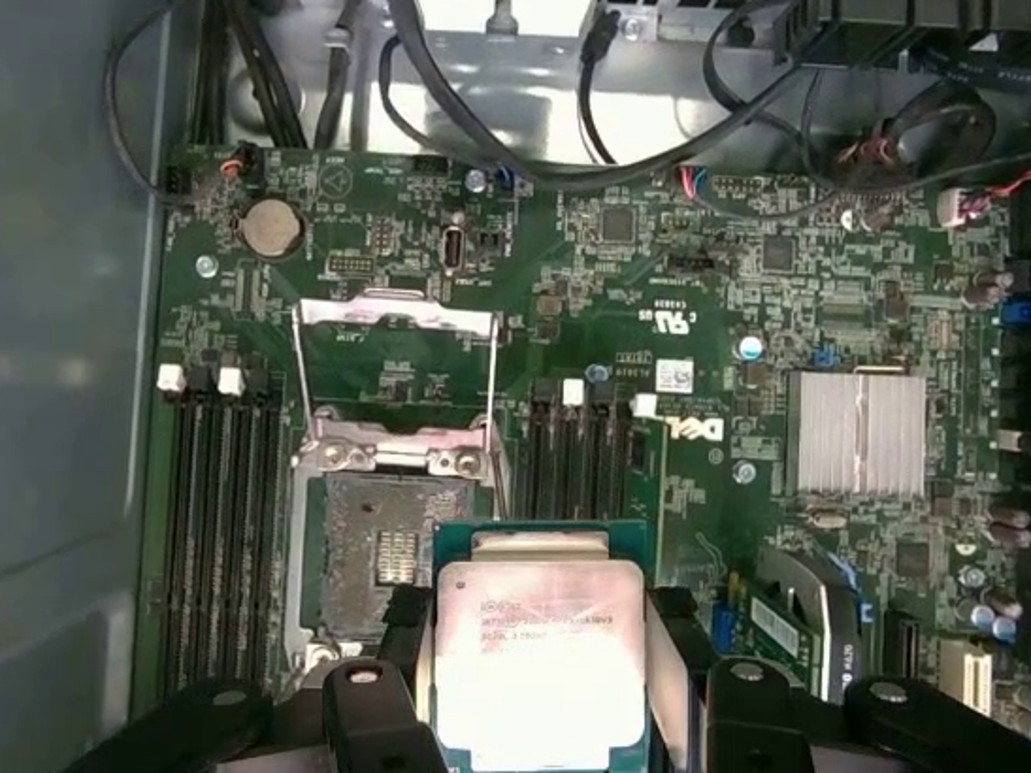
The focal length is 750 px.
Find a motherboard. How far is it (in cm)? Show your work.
Position in the image: (769, 391)
Endpoints: (151, 429), (996, 436)
Span in the image = √((996 - 151)² + (436 - 429)²) = 845 px
Physical span ≈ 30.0 cm
Distance = focal length × physical span / span in the image = 750 × 30.0 / 845 = 26.6 cm
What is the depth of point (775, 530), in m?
0.263
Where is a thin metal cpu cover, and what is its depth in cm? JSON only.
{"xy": [551, 632], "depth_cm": 15.2}
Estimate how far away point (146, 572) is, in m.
0.261
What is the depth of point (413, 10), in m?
0.198
